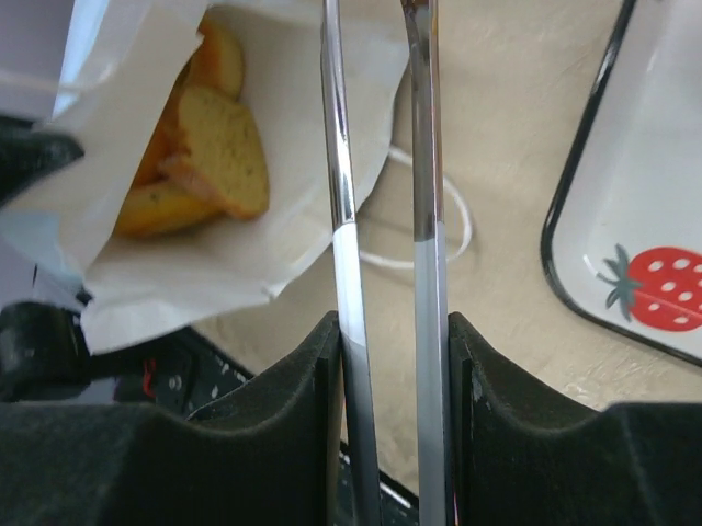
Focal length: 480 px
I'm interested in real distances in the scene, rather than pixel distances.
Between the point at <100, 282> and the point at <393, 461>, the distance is 235 mm.
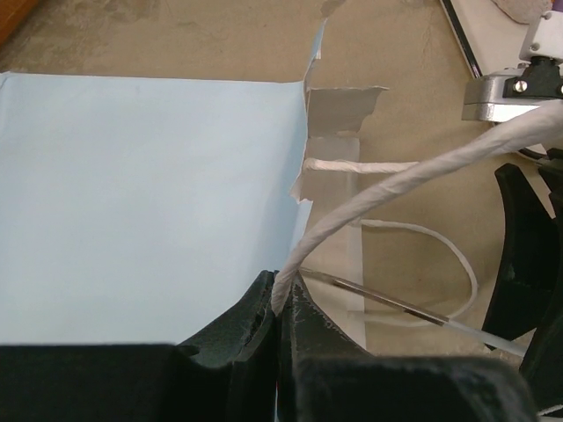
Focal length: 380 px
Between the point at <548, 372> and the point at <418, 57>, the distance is 266 mm.
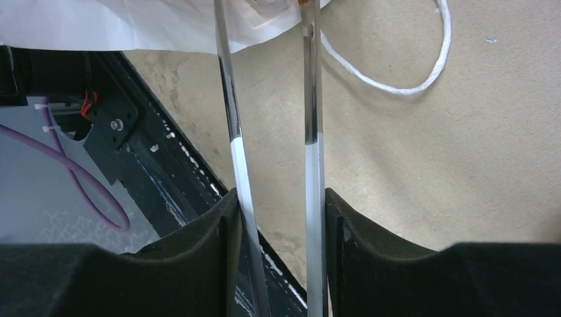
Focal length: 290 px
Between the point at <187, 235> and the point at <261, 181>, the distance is 184 mm.
